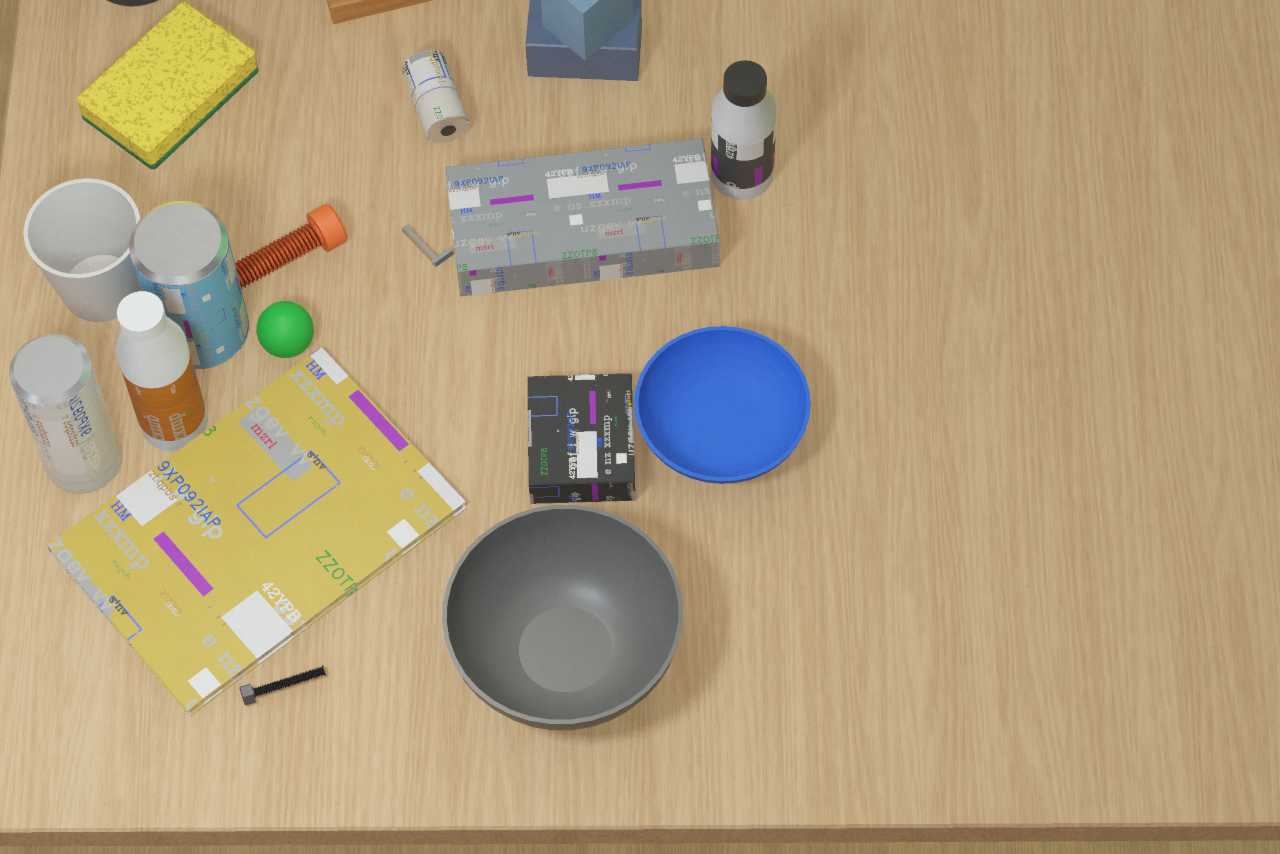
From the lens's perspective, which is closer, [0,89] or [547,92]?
[547,92]

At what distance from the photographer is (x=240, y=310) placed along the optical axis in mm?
2116

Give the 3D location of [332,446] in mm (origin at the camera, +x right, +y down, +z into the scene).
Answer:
(-210, 13, 2100)

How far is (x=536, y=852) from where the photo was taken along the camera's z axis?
281.7 centimetres

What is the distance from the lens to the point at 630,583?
2.036 metres

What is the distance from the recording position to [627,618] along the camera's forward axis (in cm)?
203.8

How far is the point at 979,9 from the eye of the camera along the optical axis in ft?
7.473

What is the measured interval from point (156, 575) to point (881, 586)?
48.5cm

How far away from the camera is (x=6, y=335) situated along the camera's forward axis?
215.6 centimetres

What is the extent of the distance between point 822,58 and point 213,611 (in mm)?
613

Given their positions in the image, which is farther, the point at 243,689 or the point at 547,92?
the point at 547,92

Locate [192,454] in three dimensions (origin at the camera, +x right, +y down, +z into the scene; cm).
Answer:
(-30.6, 1.9, 209.9)

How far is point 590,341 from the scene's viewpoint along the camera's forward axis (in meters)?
2.148

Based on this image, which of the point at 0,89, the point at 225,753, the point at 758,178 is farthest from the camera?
the point at 0,89

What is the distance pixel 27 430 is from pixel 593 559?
1.339ft

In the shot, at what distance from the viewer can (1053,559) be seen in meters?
2.064

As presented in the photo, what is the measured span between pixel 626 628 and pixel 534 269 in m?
0.275
